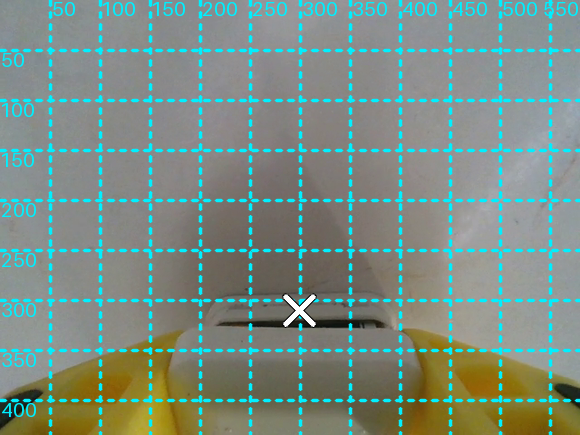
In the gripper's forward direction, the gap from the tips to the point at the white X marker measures 7 mm.
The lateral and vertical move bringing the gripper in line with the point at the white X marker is 1 mm to the right and 8 mm up.
